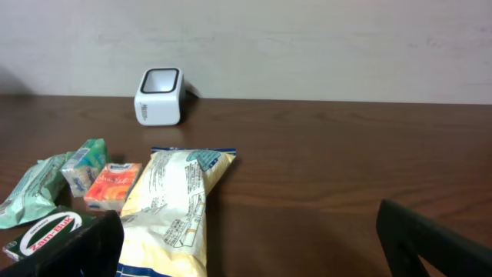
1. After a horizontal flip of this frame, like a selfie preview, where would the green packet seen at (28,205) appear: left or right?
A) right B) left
A
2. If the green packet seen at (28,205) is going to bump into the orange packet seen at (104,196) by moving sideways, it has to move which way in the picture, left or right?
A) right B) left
A
